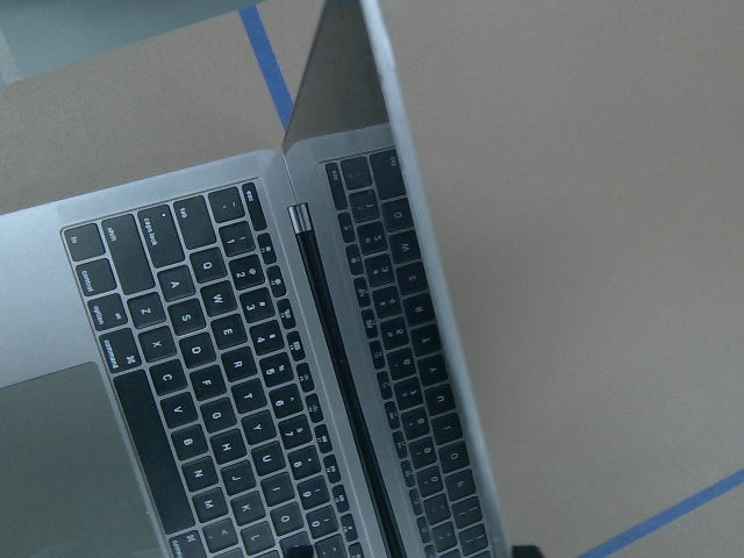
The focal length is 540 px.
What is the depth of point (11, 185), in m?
0.282
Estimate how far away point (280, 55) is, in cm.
30.5
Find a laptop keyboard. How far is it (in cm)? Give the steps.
Position in the image: (181, 278)
Endpoints: (126, 417), (308, 366)
Span in pixels = sqrt((308 - 126)^2 + (417 - 366)^2) = 189 px
True span ≈ 9.4 cm
Depth = focal length * true span / span in pixels = 540 * 9.4 / 189 = 26.9 cm
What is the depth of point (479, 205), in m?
0.339
